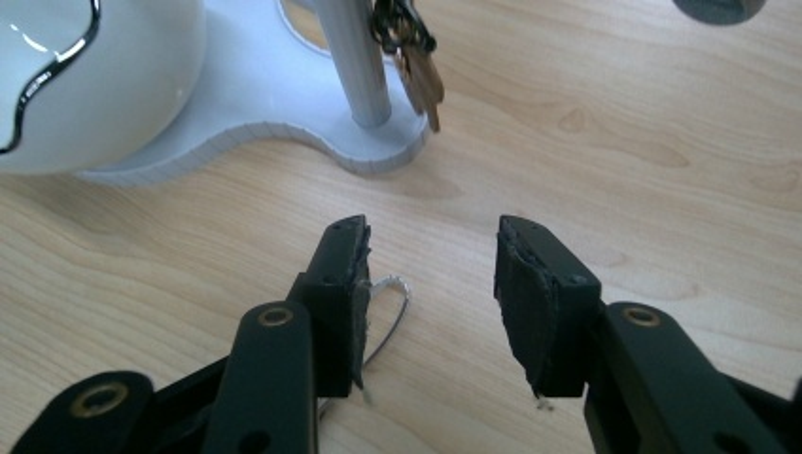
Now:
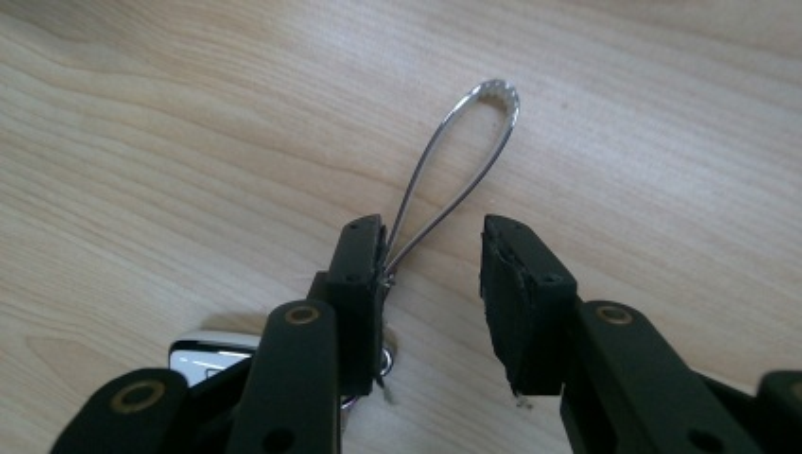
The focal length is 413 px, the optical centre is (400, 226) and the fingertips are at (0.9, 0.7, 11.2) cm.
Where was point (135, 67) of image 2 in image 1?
[139, 252]
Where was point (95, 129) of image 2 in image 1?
[97, 297]
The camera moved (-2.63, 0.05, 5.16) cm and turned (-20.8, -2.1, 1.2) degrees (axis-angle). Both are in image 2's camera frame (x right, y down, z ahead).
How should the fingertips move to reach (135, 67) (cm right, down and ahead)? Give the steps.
In image 1: (139, 252)
Lens distortion: small, but the shift is too small to rely on once the turn is undone
Depth ≈ 15.5 cm
Right of the camera ≈ -10.1 cm
Down from the camera ≈ -6.1 cm
From the fingertips = (right, down, depth) - fingertips = (-10.1, -6.1, 15.5) - (0.9, 0.7, 11.2) = (-11.0, -6.8, 4.3) cm
Would the fingertips close on that exact spot? no
